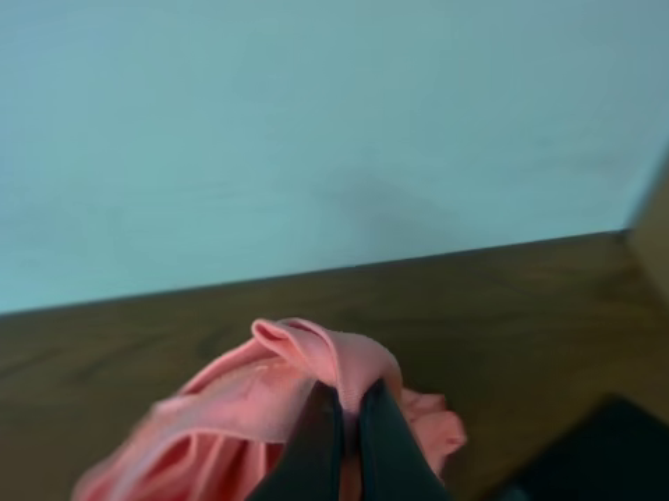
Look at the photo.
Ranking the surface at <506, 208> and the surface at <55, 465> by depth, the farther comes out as the surface at <506, 208>.
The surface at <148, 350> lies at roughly 52.5 cm from the camera.
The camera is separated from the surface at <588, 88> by 44.1 cm.
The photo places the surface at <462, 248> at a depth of 58.9 cm.
